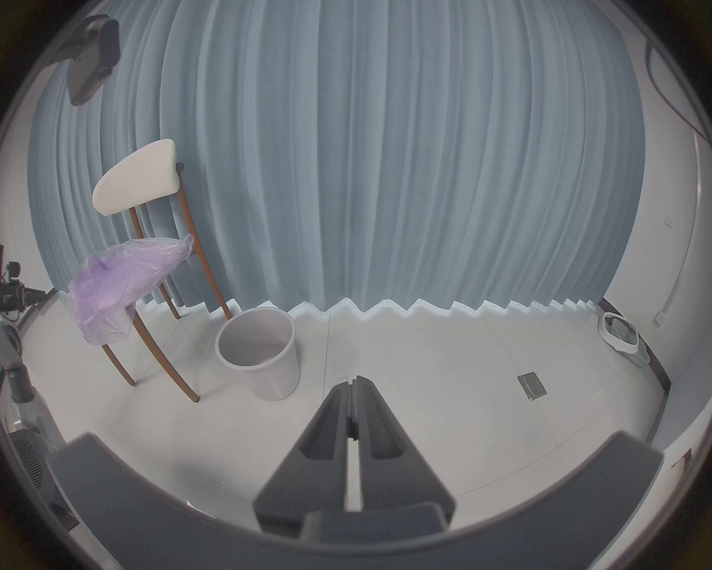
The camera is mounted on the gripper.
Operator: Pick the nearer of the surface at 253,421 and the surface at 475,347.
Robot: surface at 253,421
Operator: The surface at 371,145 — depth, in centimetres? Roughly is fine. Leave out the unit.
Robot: 50
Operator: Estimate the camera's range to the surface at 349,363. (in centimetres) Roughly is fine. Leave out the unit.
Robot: 66
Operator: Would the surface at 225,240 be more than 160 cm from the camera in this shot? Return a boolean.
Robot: false
